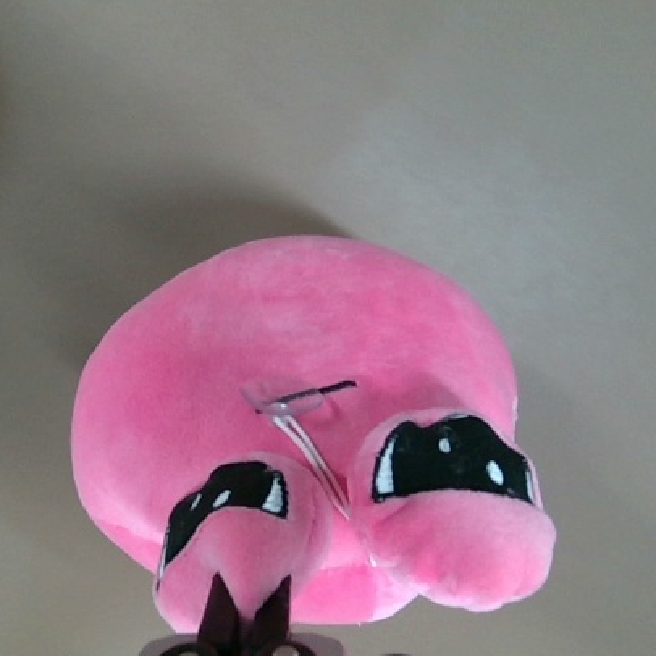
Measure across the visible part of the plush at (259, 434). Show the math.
Physical size: about 19.2 cm
Edge pixels: (73, 452), (516, 411)
Size in pixels = sqrt((516 - 73)^2 + (452 - 411)^2) = 445 px
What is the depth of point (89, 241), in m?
0.425
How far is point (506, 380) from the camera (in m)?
0.334
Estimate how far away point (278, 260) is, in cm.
27.1
